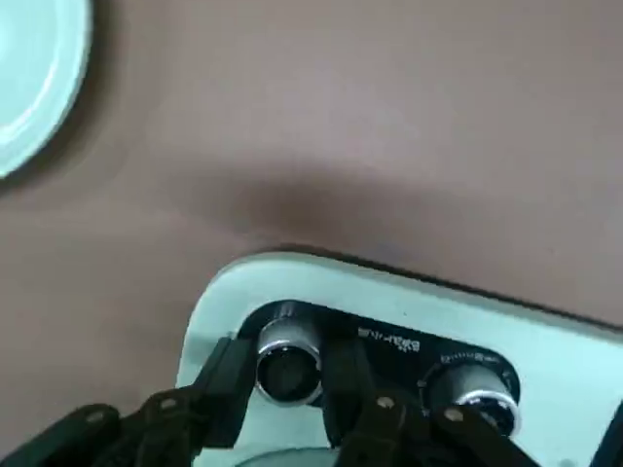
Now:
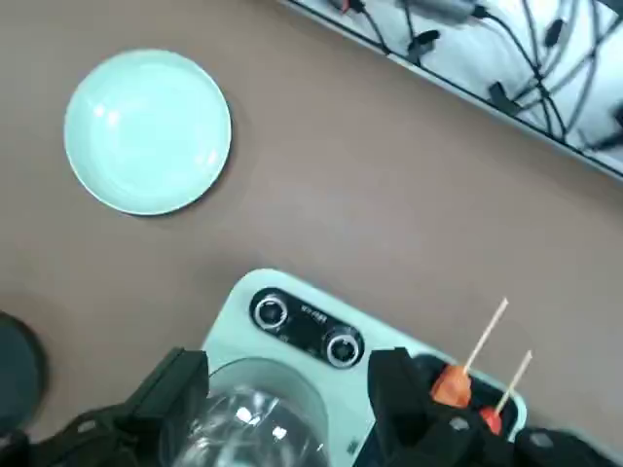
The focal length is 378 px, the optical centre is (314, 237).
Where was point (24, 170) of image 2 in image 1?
out of view
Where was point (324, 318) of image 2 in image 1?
[415, 344]
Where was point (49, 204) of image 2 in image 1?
out of view
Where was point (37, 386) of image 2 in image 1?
out of view
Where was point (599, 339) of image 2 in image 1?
out of view
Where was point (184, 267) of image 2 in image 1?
[97, 277]
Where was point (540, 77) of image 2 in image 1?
out of view
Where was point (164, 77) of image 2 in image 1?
out of view
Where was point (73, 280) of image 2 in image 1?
out of view
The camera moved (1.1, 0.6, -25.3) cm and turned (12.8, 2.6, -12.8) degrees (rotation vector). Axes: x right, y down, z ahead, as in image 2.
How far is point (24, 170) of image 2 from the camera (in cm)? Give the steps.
In image 1: out of view, so can't triangulate
Estimated depth ≈ 47.0 cm
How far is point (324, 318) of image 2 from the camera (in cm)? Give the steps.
In image 1: (415, 344)
Lens distortion: small
With the camera's turn undone = (415, 344) rotated by (-12.8, -2.6, 12.8) degrees = (368, 461)
Disparity in y = 461 - 318 = 143 px
Pixels from centre = 461 - 237 = 224 px
Depth = (focal length * move down - pixels from centre * move ahead) / disparity = (378 * 0.6 - 224 * (-25.3)) / 143 = (226.8 - (-5667.2)) / 143 = 5894 / 143 = 41.2 cm
